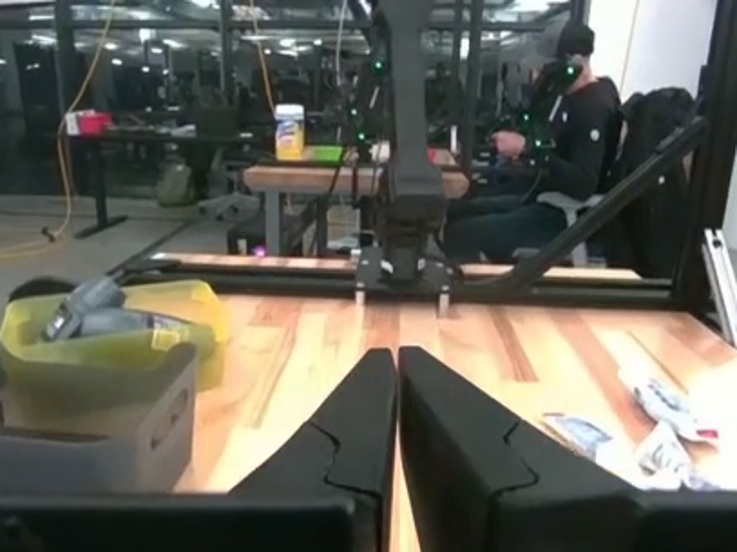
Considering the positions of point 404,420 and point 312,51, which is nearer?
point 404,420

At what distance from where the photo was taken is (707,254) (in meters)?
0.722

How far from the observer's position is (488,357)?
0.607 metres

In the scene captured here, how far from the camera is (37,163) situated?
4.472m

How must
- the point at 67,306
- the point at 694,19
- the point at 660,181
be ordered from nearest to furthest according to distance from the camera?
the point at 67,306 → the point at 660,181 → the point at 694,19

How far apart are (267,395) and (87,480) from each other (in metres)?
0.219

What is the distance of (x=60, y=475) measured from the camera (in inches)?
12.17

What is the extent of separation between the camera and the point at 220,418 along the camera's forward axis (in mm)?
482

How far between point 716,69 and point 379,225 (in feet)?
1.411

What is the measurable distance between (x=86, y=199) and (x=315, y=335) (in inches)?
177.60

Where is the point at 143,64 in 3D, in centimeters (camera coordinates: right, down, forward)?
(-166.6, -156.9, 423.8)

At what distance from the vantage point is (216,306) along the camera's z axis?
0.587 metres

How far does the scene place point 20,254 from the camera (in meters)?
3.739

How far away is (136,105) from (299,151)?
268.3cm

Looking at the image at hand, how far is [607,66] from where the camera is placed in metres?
3.685

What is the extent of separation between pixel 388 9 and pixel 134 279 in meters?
0.476

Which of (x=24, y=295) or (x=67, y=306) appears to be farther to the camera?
(x=24, y=295)

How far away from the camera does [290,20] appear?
4176mm

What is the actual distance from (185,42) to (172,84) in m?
0.313

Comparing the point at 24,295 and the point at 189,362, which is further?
the point at 24,295

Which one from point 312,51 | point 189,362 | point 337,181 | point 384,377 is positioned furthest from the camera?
point 312,51

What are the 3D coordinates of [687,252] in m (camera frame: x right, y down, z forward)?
(0.396, -0.030, 0.742)

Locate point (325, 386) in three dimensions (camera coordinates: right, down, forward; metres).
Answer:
(-0.041, 0.102, 0.542)
